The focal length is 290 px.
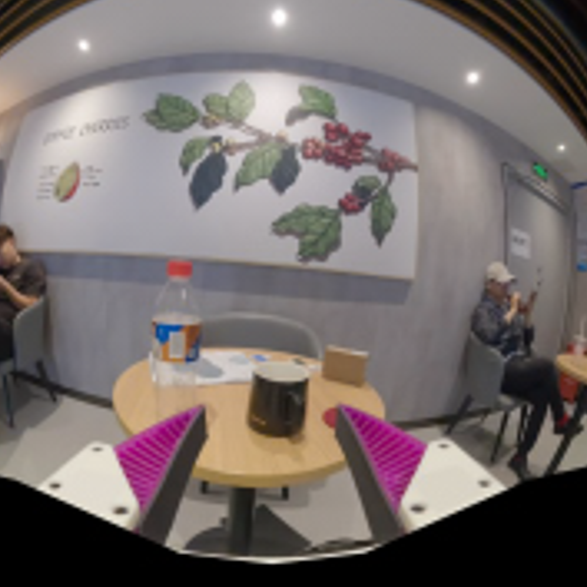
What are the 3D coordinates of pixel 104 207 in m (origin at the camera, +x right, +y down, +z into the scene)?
(-1.096, -0.518, 1.384)

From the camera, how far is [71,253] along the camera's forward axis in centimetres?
140.9

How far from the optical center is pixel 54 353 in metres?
1.46

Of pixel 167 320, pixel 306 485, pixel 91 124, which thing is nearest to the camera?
pixel 167 320

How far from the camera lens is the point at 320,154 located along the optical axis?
4.952ft

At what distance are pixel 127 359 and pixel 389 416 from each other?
5.739ft

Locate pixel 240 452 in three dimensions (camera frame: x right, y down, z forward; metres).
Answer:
(-0.070, 0.219, 0.352)

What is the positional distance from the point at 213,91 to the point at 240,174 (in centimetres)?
61.3

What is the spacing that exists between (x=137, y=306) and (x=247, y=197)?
34.74 inches

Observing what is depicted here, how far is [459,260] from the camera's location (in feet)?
5.65

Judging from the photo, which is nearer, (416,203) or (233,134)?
(233,134)

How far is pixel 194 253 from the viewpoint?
1.49 meters

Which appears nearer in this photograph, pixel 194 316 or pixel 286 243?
pixel 194 316

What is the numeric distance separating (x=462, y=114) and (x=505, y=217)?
87.5 centimetres

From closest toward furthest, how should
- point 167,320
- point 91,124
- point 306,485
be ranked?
point 167,320, point 306,485, point 91,124

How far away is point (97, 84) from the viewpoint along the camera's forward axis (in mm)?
1261

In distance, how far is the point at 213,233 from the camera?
1.49 meters

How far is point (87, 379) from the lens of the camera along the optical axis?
1.51 metres

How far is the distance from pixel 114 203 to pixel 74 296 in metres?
0.65

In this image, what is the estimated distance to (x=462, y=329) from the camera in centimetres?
178.1

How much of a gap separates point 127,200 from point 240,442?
5.044 feet

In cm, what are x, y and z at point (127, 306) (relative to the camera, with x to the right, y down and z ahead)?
(-96.4, 7.4, 149.9)
